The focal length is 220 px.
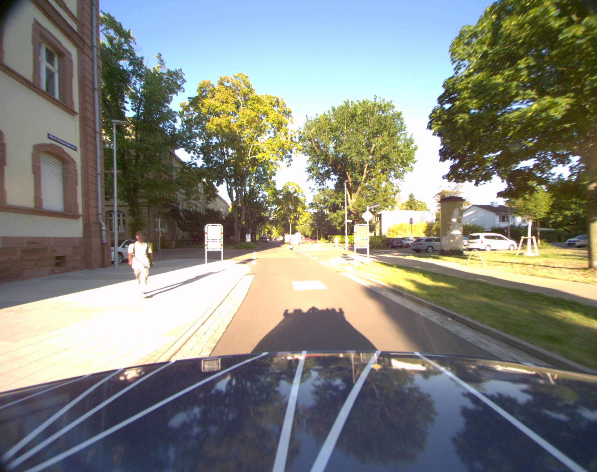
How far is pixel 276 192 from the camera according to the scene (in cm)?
4035

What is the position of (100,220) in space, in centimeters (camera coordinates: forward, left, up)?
(1076, 942, 70)

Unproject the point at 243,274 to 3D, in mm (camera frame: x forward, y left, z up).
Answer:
(10735, 2680, -1874)

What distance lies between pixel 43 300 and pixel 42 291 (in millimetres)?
1309

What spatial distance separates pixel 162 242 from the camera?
104 feet

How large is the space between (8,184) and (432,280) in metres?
14.4

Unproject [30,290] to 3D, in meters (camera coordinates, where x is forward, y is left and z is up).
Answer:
(6.79, 8.05, -1.65)

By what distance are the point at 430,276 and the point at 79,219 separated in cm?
1475

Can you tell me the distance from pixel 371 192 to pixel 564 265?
86.5 ft

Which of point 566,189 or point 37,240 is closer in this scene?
point 37,240

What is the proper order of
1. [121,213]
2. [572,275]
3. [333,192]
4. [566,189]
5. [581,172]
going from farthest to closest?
1. [333,192]
2. [121,213]
3. [566,189]
4. [581,172]
5. [572,275]

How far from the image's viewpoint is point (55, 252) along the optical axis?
8647 millimetres

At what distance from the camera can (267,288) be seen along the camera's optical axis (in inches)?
296

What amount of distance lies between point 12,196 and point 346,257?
17126 millimetres

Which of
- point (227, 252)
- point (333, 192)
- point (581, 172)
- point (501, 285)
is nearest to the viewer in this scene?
point (501, 285)

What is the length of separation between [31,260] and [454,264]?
17.9 m

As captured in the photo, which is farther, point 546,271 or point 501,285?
point 546,271

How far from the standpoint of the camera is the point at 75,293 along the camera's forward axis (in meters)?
6.60

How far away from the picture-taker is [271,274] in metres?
10.5

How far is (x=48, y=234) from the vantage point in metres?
8.45

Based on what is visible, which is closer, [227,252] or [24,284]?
[24,284]

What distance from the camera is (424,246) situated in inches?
772

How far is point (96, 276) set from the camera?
30.3ft
